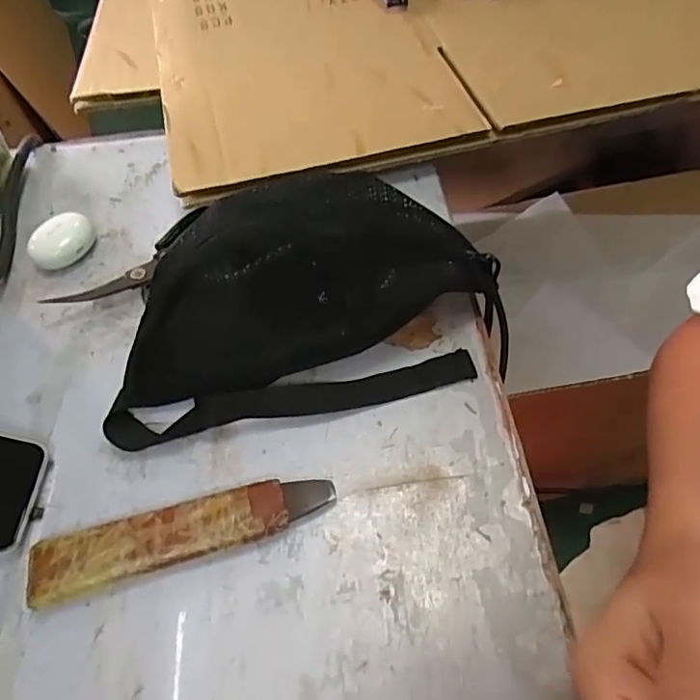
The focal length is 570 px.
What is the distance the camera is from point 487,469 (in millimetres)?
376

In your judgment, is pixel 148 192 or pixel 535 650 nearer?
pixel 535 650

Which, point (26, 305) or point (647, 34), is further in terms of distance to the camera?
point (647, 34)

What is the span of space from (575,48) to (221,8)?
0.42 m

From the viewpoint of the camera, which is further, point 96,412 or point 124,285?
point 124,285

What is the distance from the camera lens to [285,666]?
0.32 m

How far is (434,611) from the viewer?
331 millimetres

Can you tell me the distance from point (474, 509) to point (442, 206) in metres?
0.28

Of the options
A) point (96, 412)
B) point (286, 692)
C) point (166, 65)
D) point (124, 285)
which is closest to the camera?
point (286, 692)

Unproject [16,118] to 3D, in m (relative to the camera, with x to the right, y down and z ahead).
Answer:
(-0.984, -0.685, 1.671)

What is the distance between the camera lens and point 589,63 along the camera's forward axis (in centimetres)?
66.3

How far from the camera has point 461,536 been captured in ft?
1.16

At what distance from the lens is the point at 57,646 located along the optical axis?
0.33 metres

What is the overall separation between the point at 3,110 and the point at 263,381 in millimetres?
1719

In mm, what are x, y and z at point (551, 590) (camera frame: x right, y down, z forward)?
(118, 142, 333)

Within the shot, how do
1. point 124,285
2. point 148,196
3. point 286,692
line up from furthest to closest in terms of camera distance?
1. point 148,196
2. point 124,285
3. point 286,692

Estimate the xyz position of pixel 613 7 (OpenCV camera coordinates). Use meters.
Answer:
(0.292, -0.380, 0.627)

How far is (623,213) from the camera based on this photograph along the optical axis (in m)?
0.92

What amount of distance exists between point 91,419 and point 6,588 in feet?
0.39

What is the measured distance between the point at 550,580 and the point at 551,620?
0.02 meters

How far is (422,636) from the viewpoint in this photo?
325mm

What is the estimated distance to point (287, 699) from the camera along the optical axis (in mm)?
311

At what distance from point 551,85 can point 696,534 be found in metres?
0.59
